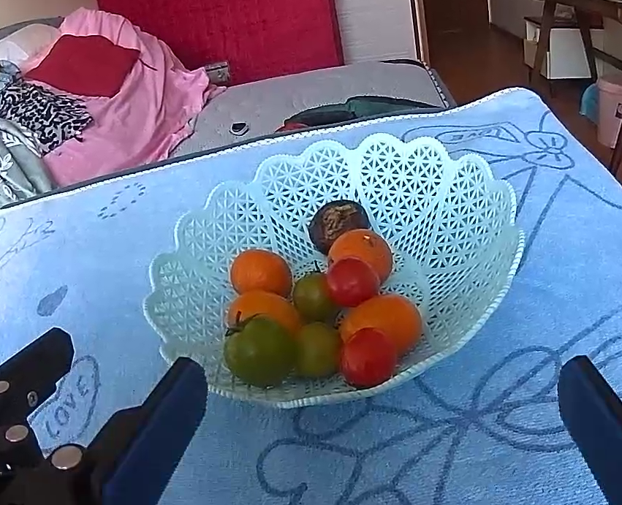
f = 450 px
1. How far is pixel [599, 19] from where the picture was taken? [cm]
About 204.8 cm.
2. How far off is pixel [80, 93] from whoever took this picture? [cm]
About 153.6 cm.
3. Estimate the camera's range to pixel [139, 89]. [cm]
About 169.3 cm.
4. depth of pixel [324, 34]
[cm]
About 281.2 cm.
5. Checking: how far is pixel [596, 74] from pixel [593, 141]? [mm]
About 755 mm.
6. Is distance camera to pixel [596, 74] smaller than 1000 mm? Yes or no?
No.
